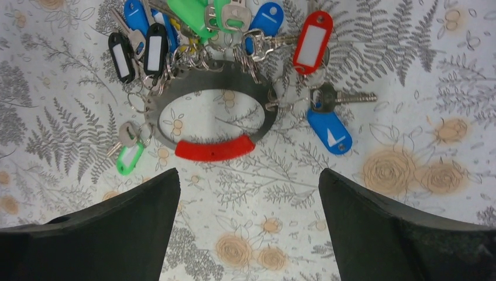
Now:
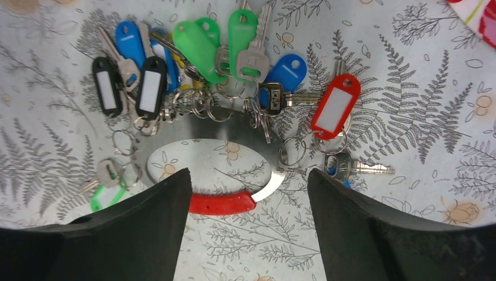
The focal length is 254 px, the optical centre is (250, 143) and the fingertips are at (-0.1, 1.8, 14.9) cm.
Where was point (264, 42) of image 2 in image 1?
out of view
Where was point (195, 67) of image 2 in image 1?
[188, 26]
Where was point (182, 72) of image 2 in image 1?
[179, 34]
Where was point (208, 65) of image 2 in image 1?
[199, 22]
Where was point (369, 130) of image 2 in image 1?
[347, 61]
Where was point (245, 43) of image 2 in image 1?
out of view
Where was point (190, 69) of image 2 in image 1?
[185, 29]
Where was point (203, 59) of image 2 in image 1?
[194, 18]
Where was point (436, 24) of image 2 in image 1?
out of view
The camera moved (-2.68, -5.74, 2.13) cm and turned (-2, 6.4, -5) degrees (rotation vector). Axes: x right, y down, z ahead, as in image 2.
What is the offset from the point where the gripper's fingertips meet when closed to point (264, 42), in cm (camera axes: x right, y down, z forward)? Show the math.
Same point in image 1: out of view, so can't triangulate
Depth by eye ≈ 18.2 cm
Right of the camera = (x − centre x) × depth / focal length = (264 − 250) × 18.2 / 254 = 1.0 cm
Down from the camera = (y − centre y) × depth / focal length = (42 − 143) × 18.2 / 254 = -7.2 cm
From the fingertips = (right, down, depth) − fingertips = (1.0, -7.2, 18.2) − (-0.1, 1.8, 14.9) = (1.1, -9.0, 3.3) cm
Between the fingers? no
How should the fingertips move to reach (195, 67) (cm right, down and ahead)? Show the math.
Same point in image 1: (188, 26)
Lens distortion: small
Corrected for the turn = (188, 26) rotated by (2, -6.4, 5) degrees = (167, 5)
Parallax in y = 5 − 67 = -62 px
Pixels from centre = 5 − 143 = -138 px
Depth = (focal length × move down − pixels from centre × move ahead) / parallax = (254 × (-5.74) − (-138) × 2.13) / (-62) = (-1457.96 − (-293.94)) / (-62) = -1164.02 / (-62) = 18.8 cm
Right of the camera = (x − centre x) × depth / focal length = (195 − 250) × 18.8 / 254 = -4.1 cm
Down from the camera = (y − centre y) × depth / focal length = (67 − 143) × 18.8 / 254 = -5.6 cm
From the fingertips = (right, down, depth) − fingertips = (-4.1, -5.6, 18.8) − (-0.1, 1.8, 14.9) = (-4.0, -7.4, 3.9) cm
Between the fingers? no
